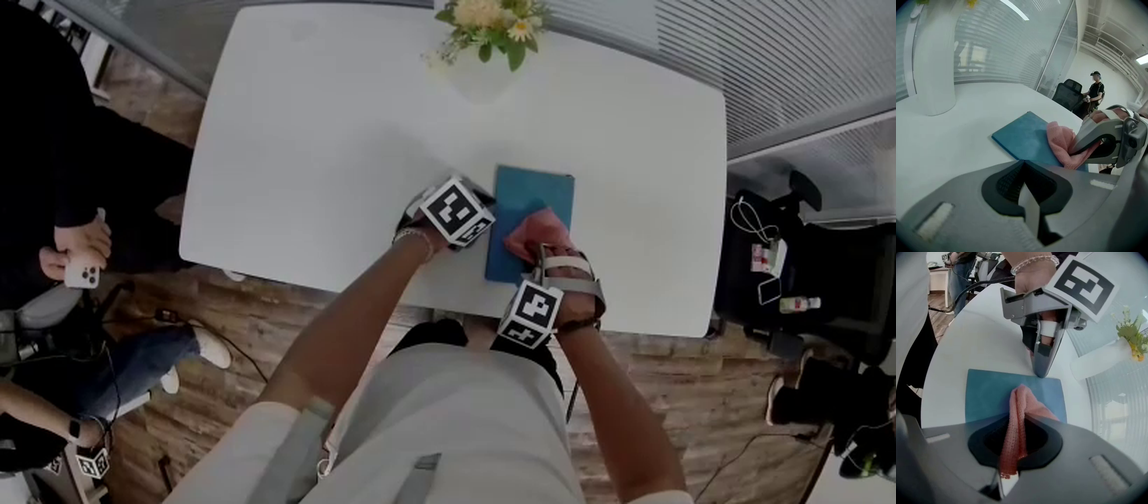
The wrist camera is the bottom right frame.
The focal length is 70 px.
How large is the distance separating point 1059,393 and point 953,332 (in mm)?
287

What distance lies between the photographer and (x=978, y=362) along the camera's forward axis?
114 millimetres

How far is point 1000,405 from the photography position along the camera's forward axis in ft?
0.36

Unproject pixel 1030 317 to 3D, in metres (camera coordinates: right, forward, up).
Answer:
(0.016, 0.108, 0.103)

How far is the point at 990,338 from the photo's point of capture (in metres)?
0.14

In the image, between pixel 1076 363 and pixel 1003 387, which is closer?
pixel 1003 387

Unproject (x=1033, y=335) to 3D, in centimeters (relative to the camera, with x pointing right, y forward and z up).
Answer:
(2.6, 14.8, 9.1)

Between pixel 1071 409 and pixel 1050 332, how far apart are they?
260 millimetres

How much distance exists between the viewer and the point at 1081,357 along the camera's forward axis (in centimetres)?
27.7

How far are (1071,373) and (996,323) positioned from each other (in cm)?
33.6

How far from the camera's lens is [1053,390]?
188 millimetres

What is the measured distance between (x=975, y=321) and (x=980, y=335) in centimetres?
4.7

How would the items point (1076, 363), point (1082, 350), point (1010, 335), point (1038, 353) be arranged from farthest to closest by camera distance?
point (1082, 350) > point (1076, 363) > point (1010, 335) > point (1038, 353)

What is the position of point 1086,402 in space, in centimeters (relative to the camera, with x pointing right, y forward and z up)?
(36.1, 34.1, -13.8)

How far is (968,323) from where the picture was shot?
0.398 ft

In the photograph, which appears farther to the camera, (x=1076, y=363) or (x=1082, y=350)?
(x=1082, y=350)

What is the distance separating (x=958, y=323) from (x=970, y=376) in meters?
0.13

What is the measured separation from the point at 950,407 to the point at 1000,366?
102mm

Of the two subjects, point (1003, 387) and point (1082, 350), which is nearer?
point (1003, 387)

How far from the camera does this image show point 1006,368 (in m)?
0.14

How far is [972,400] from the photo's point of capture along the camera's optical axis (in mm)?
90

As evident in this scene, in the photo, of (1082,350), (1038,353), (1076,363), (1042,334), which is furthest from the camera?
(1082,350)

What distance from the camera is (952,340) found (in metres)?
0.10
